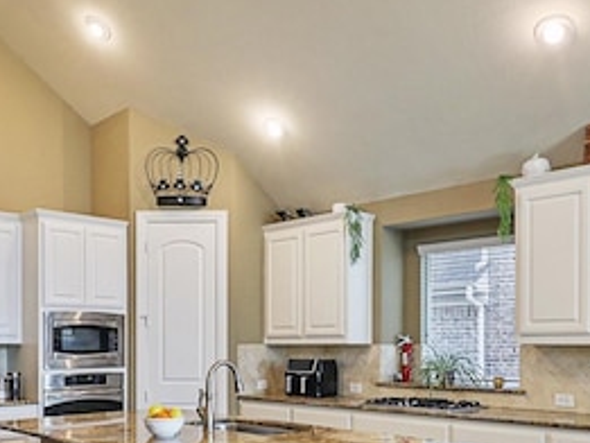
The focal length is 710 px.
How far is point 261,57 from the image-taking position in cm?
495

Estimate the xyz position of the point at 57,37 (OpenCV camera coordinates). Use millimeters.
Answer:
(-1837, -1380, 5614)

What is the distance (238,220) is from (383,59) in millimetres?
2000

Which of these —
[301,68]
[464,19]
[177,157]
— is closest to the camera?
[464,19]

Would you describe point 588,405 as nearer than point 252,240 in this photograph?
Yes

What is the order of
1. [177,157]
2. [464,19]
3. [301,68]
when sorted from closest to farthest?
[464,19] < [301,68] < [177,157]

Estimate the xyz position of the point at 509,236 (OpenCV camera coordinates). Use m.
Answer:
(1.37, 0.12, 4.73)

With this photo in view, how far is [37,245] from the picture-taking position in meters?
5.16

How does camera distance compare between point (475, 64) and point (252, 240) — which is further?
point (252, 240)

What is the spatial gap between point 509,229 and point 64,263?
316 centimetres

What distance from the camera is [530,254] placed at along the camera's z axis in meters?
4.33

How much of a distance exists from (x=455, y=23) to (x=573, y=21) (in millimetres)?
587

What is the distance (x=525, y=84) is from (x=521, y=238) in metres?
0.87

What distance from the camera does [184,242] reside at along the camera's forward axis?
5.64 m

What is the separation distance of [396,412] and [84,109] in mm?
3688

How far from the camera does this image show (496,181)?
4.94 metres

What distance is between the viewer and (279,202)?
6254 millimetres

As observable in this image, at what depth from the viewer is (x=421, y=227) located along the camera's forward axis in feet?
18.5

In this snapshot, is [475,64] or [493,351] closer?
[475,64]

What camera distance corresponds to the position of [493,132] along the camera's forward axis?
15.4ft

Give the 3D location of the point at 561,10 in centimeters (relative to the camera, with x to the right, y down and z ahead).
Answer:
(132, -102, 388)

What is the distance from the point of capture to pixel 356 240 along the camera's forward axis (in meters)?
5.42

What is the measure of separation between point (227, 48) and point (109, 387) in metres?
2.66
